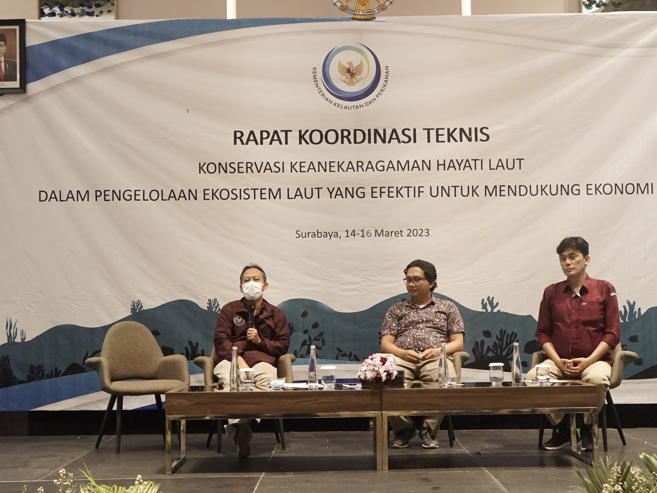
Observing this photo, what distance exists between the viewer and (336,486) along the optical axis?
136 inches

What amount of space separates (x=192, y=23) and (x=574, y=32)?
2.67 meters

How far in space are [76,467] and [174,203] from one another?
1.86 meters

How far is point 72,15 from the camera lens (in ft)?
19.0

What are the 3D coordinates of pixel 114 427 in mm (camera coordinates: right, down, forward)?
(-1495, 1267, 5229)

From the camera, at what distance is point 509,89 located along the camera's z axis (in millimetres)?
5121

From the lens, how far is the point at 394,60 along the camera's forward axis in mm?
5173

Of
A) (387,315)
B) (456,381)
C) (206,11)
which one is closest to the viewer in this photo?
(456,381)

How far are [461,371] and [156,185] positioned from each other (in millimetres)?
2461

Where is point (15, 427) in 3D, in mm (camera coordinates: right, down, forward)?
(-2194, 1271, 5259)

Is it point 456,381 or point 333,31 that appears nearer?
point 456,381

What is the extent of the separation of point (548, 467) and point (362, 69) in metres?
2.88

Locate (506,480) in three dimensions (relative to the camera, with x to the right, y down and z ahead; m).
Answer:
(0.85, 1.12, 3.52)

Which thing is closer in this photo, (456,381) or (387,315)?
(456,381)

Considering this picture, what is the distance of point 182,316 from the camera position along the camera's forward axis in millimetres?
5102

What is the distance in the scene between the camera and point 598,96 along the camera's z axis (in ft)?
16.7

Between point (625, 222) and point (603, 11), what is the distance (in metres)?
1.73

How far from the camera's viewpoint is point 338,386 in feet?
12.5

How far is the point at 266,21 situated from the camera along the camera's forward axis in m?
5.20

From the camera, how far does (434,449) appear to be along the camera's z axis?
14.3 ft

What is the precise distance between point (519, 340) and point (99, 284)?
289 cm

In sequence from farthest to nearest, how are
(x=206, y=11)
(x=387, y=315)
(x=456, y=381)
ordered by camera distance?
(x=206, y=11) → (x=387, y=315) → (x=456, y=381)

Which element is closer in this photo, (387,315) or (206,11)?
(387,315)
